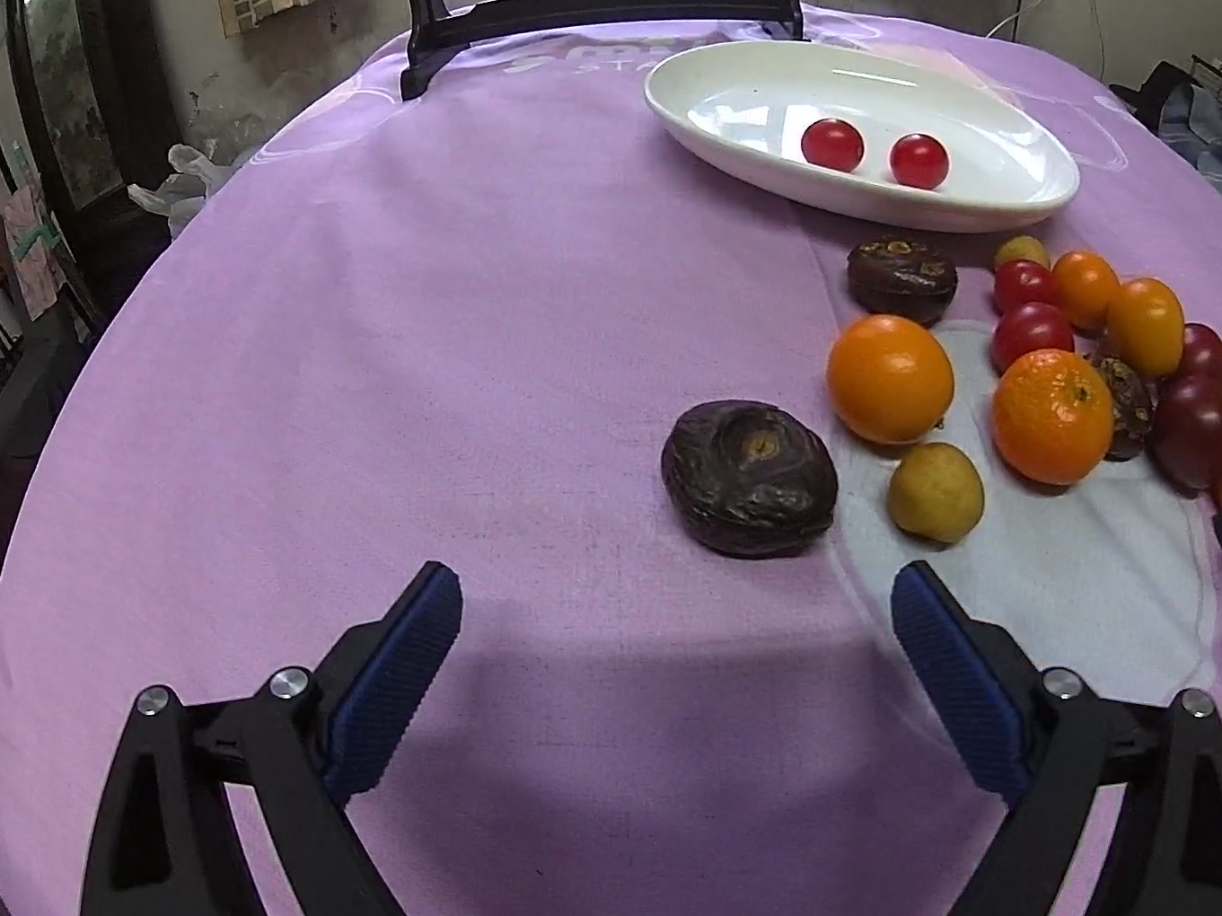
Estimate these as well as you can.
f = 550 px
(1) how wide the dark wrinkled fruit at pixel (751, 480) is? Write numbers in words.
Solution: Four centimetres
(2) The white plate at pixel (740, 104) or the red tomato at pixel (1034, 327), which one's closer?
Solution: The red tomato
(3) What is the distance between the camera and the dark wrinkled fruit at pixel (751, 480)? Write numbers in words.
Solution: Thirteen centimetres
